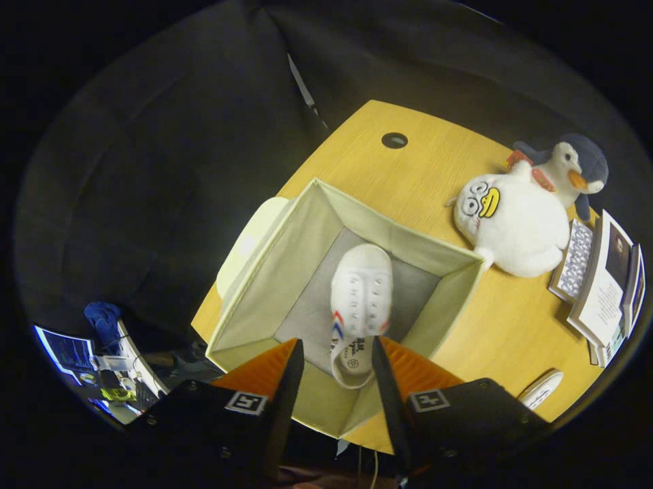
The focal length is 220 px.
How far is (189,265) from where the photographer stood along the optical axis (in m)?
0.808

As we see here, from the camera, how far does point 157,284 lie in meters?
0.718

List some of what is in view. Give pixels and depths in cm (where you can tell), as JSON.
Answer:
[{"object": "white shoe", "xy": [361, 299]}, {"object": "open box", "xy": [249, 299], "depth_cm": 24.0}, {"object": "counter", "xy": [509, 326], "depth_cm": 24.7}]

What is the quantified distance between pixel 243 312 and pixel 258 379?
166 millimetres

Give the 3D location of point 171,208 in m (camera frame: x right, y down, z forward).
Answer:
(-0.549, -0.152, 0.639)

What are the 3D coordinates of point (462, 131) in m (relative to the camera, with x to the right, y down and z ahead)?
(0.305, -0.305, 0.379)

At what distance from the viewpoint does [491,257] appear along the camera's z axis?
22.8cm

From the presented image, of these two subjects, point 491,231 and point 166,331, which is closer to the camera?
point 491,231

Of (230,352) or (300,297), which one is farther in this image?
(300,297)

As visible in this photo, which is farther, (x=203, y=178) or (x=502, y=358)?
(x=203, y=178)

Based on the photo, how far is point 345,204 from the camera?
253 millimetres

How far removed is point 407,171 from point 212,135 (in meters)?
0.632

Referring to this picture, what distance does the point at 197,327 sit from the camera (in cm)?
41.1

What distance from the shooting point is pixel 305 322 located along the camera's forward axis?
1.123 feet

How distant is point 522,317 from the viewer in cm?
24.2

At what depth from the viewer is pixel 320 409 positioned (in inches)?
7.79

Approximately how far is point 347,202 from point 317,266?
0.492ft

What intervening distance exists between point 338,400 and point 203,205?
2.611 feet
